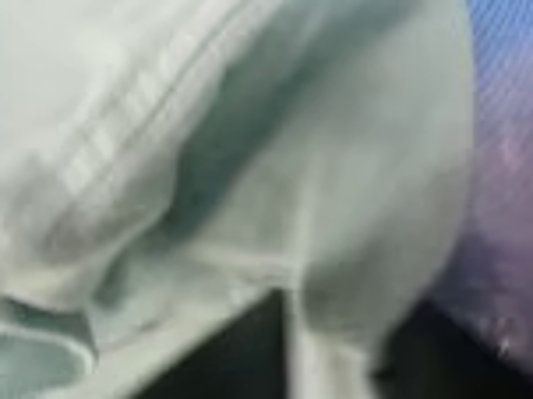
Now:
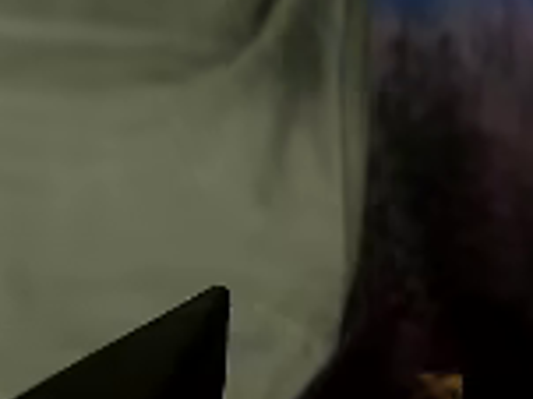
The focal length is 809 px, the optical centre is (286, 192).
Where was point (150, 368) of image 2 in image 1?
on the gripper
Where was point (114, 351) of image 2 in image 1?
on the gripper
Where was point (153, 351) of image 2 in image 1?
on the gripper
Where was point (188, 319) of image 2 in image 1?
on the gripper
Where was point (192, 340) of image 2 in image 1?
on the gripper
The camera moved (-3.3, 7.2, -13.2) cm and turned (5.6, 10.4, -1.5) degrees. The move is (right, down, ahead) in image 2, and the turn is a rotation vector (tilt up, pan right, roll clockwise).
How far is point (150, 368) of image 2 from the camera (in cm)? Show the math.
Match in image 1: it moves with the camera, so can't triangulate
Estimated depth ≈ 12.2 cm
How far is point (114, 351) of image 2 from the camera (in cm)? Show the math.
Match in image 1: it moves with the camera, so can't triangulate
Estimated depth ≈ 12.9 cm
